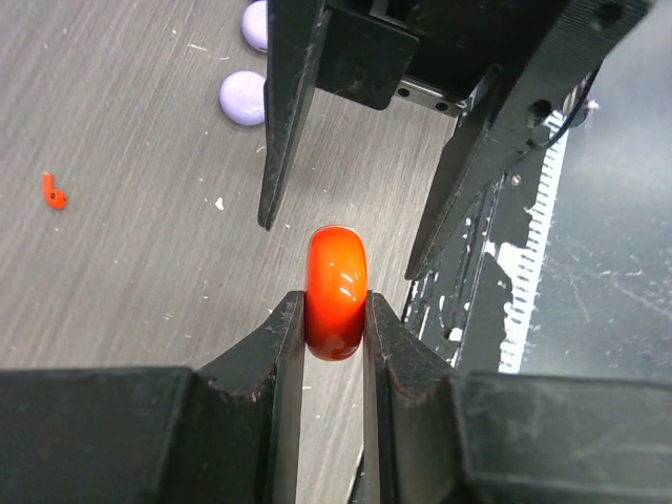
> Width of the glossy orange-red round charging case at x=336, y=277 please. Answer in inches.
0.8
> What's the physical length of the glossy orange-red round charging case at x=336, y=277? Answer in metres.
0.047
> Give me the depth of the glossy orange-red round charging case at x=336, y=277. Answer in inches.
5.2
